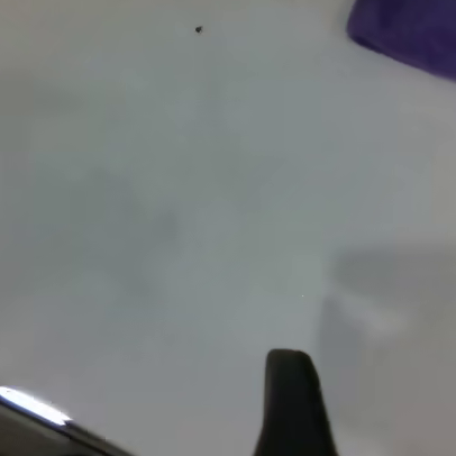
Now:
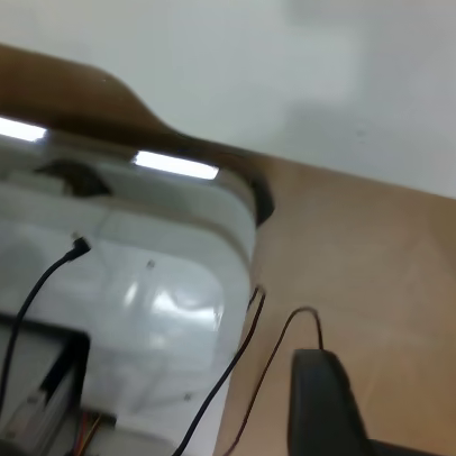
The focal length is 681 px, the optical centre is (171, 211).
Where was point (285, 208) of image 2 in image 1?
out of view
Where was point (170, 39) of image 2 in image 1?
[212, 437]
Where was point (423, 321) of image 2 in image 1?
out of view
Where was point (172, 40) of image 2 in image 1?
[214, 439]
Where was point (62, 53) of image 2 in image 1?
[107, 425]
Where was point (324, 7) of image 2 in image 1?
[366, 444]
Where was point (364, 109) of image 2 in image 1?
out of view
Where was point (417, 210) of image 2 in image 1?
out of view
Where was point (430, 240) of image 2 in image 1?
out of view
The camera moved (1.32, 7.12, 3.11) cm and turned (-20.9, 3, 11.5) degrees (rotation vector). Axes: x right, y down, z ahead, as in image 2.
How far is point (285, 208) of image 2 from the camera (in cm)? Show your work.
Same point in image 1: out of view, so can't triangulate
Depth by eye ≈ 124.2 cm
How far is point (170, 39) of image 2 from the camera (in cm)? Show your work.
Same point in image 1: (212, 437)
Lens distortion: small
Without the rotation = (212, 437) rotated by (20.9, -3, -11.5) degrees = (193, 174)
Shift in y = 174 - 39 = 135 px
Pixels from centre = 174 - 211 = -37 px
Depth = (focal length * move down - pixels from centre * move ahead) / shift = (681 * 7.12 - (-37) * 3.11) / 135 = (4848.72 - (-115.07)) / 135 = 4963.79 / 135 = 36.8 cm
